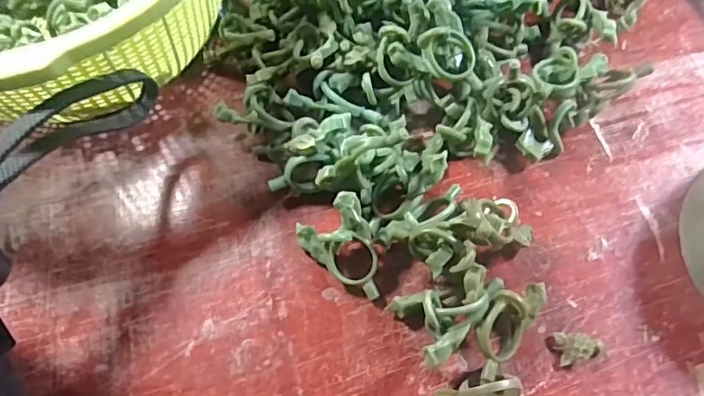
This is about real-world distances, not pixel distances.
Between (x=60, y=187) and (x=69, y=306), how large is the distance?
0.066 metres

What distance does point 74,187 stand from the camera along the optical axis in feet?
0.919

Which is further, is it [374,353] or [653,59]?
[653,59]

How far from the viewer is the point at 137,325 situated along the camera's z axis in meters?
0.242

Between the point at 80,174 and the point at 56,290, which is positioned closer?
the point at 56,290

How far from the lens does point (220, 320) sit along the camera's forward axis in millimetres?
241

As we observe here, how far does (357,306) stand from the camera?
0.786 feet

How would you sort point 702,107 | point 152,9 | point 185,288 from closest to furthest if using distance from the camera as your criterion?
1. point 152,9
2. point 185,288
3. point 702,107

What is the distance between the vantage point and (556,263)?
0.796 ft

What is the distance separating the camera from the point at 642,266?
0.240 meters

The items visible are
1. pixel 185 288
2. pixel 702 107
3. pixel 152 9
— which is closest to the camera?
pixel 152 9

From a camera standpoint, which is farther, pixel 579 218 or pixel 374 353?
pixel 579 218

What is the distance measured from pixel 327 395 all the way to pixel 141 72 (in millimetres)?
165

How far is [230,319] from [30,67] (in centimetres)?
12.4

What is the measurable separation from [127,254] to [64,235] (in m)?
0.033

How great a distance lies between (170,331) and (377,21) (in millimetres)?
183

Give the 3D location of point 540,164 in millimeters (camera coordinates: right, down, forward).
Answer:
(95, -16, 270)

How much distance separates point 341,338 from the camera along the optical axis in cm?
23.3

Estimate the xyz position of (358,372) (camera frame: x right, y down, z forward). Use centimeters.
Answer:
(0.3, 7.4, 22.5)

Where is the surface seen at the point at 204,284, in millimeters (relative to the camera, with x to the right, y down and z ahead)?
(-67, 40, 249)

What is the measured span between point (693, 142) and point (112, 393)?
0.297 metres

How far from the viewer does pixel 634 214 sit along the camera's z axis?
0.827 feet

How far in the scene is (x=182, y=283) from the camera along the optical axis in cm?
25.0
